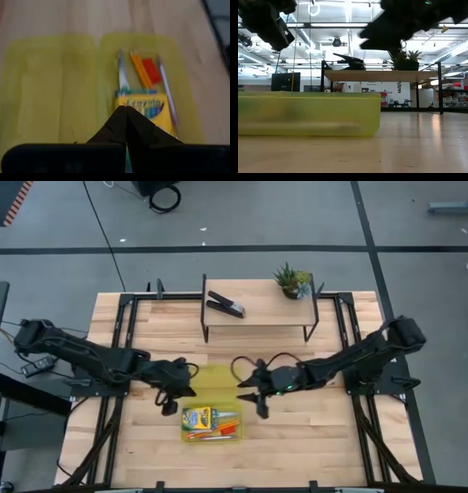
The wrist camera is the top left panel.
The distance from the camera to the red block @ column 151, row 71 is 0.28 m.
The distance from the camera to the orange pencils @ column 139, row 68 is 0.28 m.
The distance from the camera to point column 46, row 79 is 0.24 m.
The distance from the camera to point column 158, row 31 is 0.33 m.
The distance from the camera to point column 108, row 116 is 0.24 m.
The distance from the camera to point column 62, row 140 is 0.21 m.
